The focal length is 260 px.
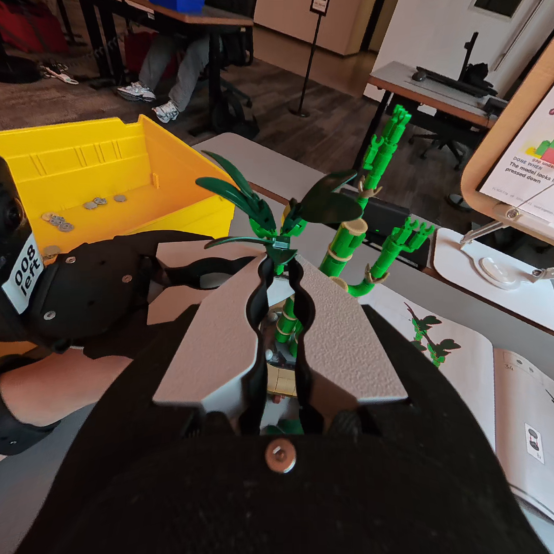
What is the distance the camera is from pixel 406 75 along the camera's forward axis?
1.44 m

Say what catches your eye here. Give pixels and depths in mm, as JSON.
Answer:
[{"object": "curved side branch", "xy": [396, 246], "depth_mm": 135}, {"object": "short capped stalk", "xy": [346, 239], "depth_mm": 155}, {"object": "tall clip-topped stalk", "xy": [383, 150], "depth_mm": 138}]

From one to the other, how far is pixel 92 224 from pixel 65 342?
0.28 metres

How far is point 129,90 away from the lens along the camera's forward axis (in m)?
2.19

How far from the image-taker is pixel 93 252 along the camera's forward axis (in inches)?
6.92

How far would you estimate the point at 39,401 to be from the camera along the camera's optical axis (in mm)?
170

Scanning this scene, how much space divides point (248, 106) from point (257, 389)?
3214 mm

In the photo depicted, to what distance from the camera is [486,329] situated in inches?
14.52

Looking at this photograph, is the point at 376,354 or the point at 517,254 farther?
the point at 517,254

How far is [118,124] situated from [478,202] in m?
0.51

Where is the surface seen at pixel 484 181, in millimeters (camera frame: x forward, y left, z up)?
(326, -273, 125)

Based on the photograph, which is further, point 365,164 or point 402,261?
point 402,261

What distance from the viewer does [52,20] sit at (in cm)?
248.9

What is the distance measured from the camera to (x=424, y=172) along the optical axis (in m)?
2.55

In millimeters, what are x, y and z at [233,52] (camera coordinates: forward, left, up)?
(2206, 362, 1914)

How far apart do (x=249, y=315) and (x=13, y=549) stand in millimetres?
244

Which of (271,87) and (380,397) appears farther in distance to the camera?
(271,87)

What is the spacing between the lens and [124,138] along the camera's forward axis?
0.37m
